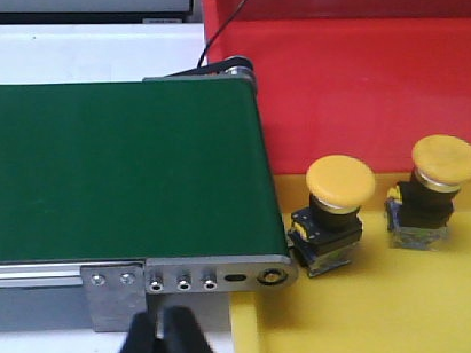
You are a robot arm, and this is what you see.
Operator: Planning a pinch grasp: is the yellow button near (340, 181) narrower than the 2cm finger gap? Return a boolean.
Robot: false
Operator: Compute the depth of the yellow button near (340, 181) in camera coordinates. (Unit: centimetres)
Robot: 31.6cm
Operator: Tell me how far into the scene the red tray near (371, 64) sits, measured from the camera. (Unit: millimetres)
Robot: 511mm
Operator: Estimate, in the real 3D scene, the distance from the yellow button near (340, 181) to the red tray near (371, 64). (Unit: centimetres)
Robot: 24.1cm
